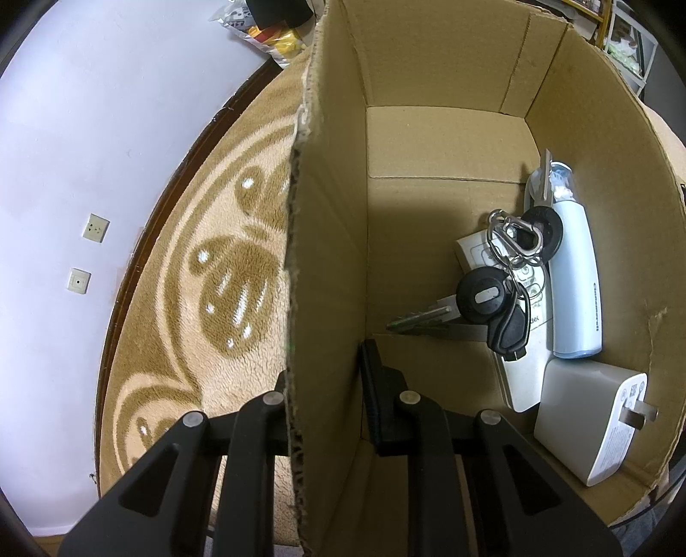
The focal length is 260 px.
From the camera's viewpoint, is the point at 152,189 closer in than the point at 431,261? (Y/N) N
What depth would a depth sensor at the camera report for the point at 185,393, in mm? About 199mm from the camera.
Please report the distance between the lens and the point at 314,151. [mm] About 63mm.
